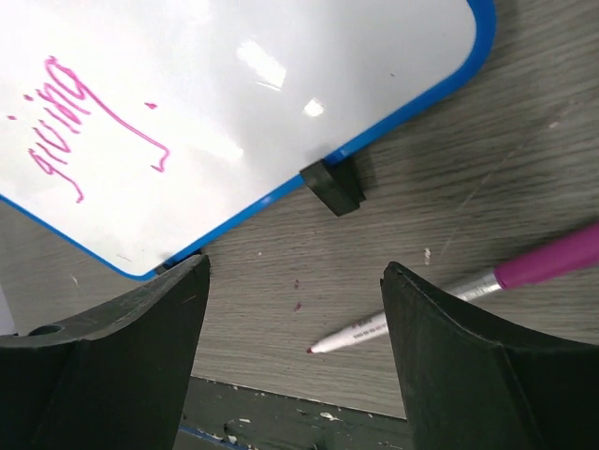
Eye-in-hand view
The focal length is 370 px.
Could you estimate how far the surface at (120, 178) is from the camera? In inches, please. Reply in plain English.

Measured from the camera, the surface at (120, 178) is 8.3in away.

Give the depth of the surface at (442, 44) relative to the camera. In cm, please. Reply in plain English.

The range from the camera to the surface at (442, 44) is 12.2cm.

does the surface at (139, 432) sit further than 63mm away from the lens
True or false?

True.

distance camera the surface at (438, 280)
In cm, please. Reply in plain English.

The surface at (438, 280) is at a depth of 18.1cm.

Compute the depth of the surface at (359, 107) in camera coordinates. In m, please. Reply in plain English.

From the lens, the surface at (359, 107) is about 0.146m away.

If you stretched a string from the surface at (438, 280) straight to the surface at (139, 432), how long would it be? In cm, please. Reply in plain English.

The actual distance between the surface at (438, 280) and the surface at (139, 432) is close to 14.4cm.

